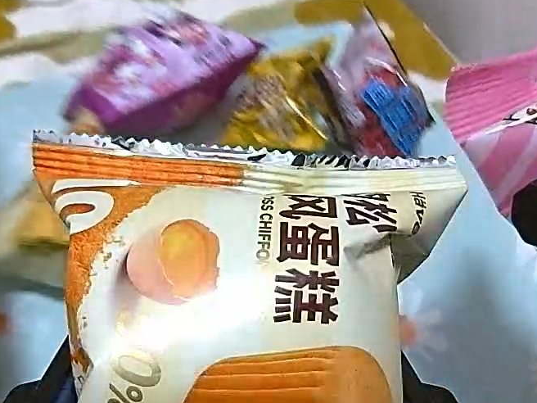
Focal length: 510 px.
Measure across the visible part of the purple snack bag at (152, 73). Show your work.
True size ≈ 8.5 cm
Edges: (110, 40), (206, 115)
Size in pixels = sqrt((206 - 110)^2 + (115 - 40)^2) = 122 px
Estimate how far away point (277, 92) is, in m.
0.333
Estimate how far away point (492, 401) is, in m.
0.278
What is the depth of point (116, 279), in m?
0.082
